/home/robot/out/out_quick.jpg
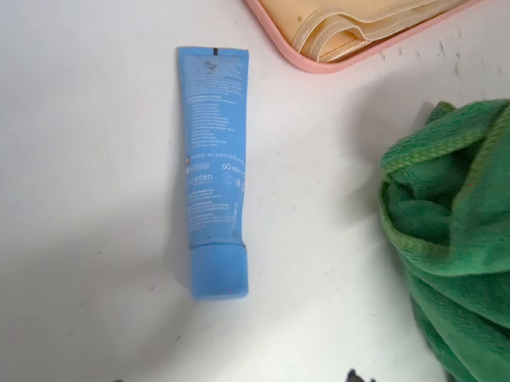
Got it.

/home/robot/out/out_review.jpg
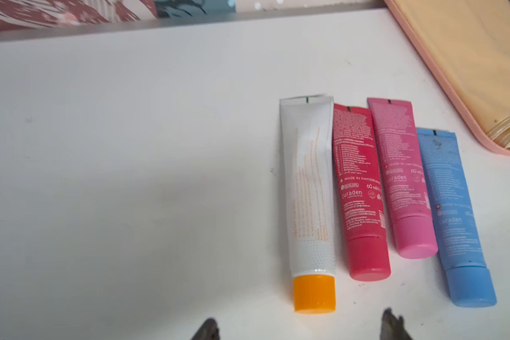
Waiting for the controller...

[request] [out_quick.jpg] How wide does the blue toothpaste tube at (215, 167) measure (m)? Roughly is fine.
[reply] Approximately 0.03 metres
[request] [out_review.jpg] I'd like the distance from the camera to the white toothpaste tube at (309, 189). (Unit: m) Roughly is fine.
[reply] Approximately 0.21 metres
